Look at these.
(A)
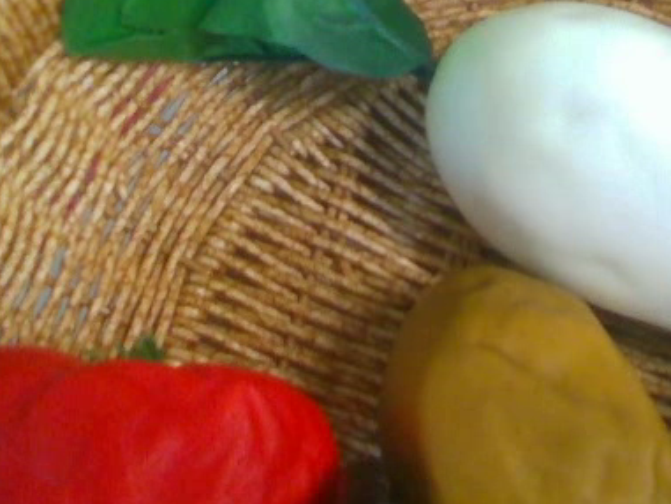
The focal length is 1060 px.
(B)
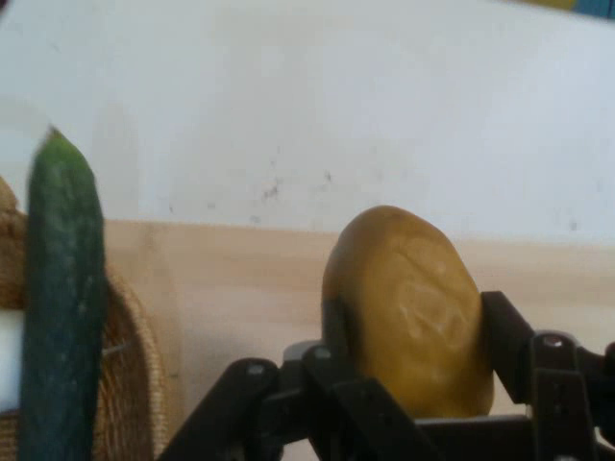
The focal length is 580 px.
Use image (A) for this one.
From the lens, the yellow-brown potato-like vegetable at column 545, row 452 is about 185 mm away.
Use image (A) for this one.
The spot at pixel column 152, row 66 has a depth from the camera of 242 mm.
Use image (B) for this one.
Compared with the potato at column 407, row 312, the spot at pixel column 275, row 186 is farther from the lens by 266 mm.
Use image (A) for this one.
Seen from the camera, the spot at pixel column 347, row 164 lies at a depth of 260 mm.
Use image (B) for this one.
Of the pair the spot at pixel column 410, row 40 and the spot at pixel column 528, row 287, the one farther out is the spot at pixel column 410, row 40.
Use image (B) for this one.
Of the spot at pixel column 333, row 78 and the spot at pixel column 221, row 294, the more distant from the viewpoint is the spot at pixel column 333, row 78.
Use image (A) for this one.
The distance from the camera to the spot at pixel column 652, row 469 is 183 mm.
